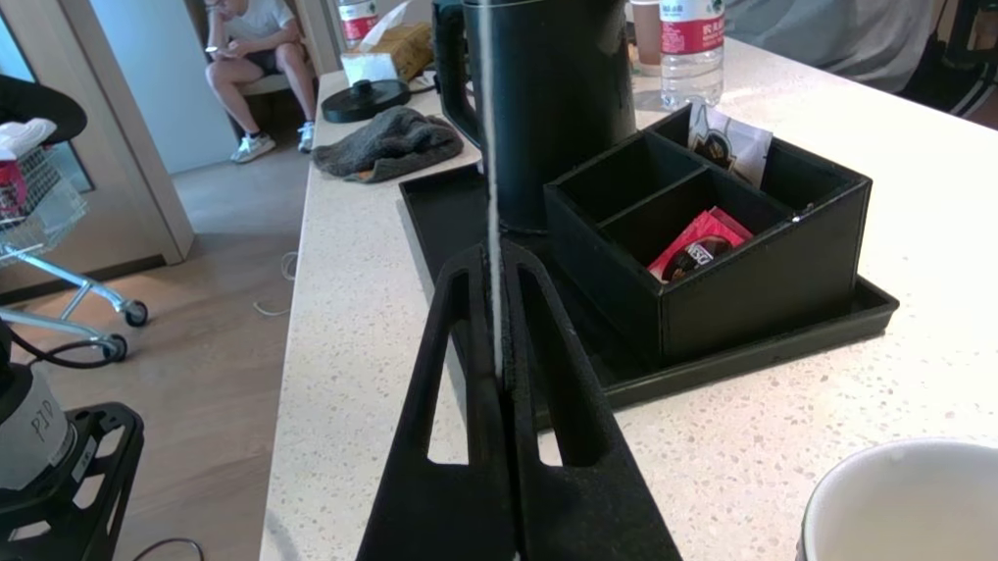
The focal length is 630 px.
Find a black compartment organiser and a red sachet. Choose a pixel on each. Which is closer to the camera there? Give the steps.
Black compartment organiser: pixel (774, 287), depth ≈ 32.8 cm
Red sachet: pixel (714, 224), depth ≈ 37.2 cm
Depths: 32.8 < 37.2
Closer to the camera: black compartment organiser
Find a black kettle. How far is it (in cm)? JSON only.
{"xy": [561, 88], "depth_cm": 45.5}
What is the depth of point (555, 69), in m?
0.45
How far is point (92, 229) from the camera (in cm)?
246.1
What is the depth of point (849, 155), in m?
0.53
